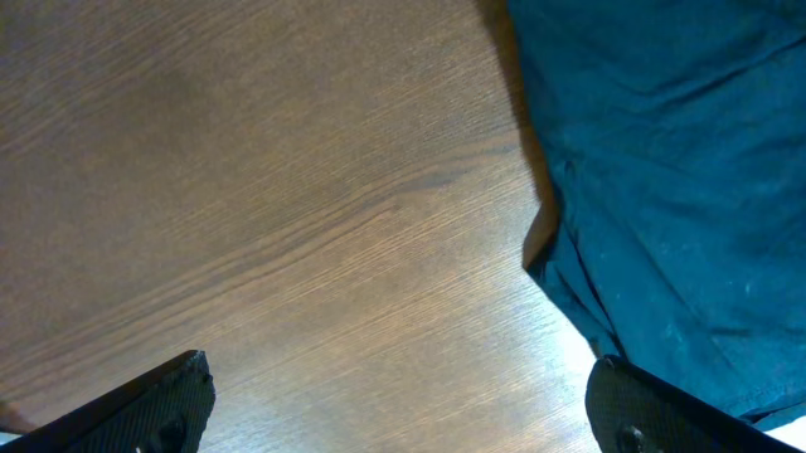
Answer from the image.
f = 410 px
As shown by the wrist cam, the gripper reaches the navy cloth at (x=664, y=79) in aim by moving up.
The approach depth from the fingertips to the navy cloth is about 209 mm.
Horizontally, the navy cloth is offset from the gripper to the right.
